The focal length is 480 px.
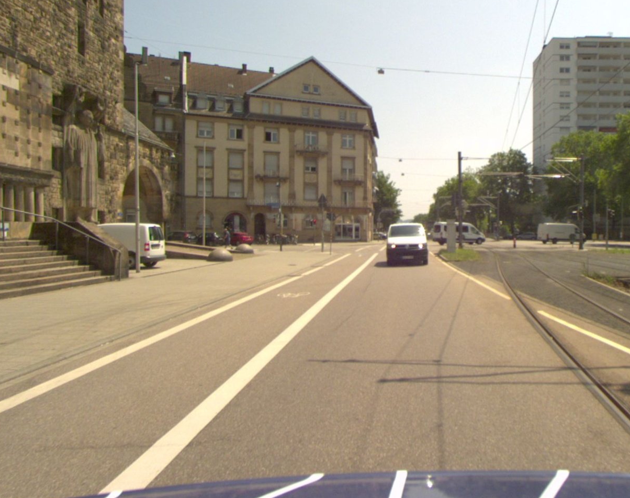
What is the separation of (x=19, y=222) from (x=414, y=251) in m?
14.2

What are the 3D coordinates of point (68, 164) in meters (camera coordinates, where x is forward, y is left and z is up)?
(23.66, 10.63, 3.82)

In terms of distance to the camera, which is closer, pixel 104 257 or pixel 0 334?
pixel 0 334

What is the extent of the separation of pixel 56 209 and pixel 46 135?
22.8 feet

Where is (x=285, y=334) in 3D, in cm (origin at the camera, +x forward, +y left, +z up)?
(812, 39, -139)

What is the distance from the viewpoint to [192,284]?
634 inches

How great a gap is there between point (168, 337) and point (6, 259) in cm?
821

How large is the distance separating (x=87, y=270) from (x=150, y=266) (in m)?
5.61

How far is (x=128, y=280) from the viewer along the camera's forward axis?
1713 cm

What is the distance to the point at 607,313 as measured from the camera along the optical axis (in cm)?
799

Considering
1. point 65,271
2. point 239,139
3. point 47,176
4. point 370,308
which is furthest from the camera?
point 239,139

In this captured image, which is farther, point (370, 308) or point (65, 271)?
point (65, 271)

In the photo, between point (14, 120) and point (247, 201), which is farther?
point (247, 201)

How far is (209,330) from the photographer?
8.94m

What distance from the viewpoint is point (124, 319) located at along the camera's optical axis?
10122 millimetres

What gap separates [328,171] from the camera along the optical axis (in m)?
63.6

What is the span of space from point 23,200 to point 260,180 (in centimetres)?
4489

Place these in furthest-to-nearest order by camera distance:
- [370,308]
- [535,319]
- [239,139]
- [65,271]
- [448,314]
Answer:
[239,139], [65,271], [370,308], [448,314], [535,319]

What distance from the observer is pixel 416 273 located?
56.7 feet

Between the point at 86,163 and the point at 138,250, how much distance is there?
26.2 ft

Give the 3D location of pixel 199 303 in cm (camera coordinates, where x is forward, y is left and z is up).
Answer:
(1222, 262, -128)

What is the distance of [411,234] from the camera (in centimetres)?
2313

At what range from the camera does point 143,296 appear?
1341cm
